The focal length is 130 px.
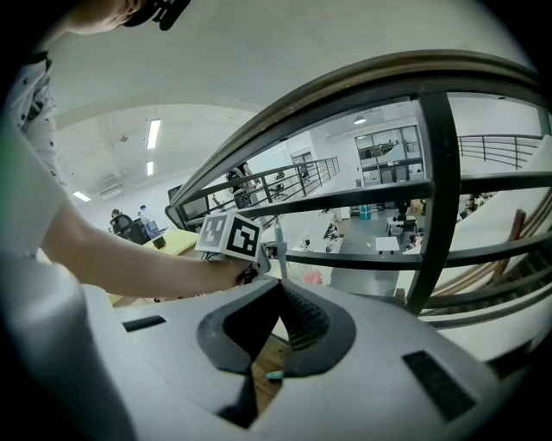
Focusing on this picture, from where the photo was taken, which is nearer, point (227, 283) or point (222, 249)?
point (222, 249)

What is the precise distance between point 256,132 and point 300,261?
38.9 centimetres

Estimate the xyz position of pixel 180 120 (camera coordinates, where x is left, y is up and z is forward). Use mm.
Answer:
(2438, 2439, 2340)

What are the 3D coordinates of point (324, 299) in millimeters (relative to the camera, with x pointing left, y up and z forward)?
(-28, -50, 71)

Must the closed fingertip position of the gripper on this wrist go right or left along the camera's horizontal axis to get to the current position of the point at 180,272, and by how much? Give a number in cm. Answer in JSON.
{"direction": "left", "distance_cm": 13.5}

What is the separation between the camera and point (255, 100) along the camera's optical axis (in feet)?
6.032

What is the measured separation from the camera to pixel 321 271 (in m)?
3.898

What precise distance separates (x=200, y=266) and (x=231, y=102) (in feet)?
7.741

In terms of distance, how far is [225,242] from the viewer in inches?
6.84

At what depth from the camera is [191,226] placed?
1061 mm

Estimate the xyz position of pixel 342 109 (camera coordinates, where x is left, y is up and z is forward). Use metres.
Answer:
(-0.112, 0.189, 0.176)

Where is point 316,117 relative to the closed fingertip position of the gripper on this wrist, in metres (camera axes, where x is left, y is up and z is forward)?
(-0.077, 0.241, 0.098)

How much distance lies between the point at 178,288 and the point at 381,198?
0.376m

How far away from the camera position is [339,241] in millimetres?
4688

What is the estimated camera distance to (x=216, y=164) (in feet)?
1.349

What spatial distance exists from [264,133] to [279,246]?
0.259 metres

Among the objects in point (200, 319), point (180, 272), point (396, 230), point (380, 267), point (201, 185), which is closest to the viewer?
point (200, 319)

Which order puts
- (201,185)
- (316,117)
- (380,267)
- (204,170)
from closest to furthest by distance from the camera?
(316,117)
(380,267)
(204,170)
(201,185)

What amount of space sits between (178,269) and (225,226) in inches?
3.77

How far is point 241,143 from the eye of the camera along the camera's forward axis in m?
0.312

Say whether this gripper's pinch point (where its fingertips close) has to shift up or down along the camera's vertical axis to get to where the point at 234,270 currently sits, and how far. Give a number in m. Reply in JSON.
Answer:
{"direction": "down", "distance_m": 0.038}

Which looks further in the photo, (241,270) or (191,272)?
(241,270)

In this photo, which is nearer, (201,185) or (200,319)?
(200,319)

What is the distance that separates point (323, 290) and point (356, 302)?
0.025m

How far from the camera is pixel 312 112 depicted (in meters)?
0.200

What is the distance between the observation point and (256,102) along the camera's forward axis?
6.251 ft

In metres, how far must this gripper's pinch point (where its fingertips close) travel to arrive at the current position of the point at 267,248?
0.148
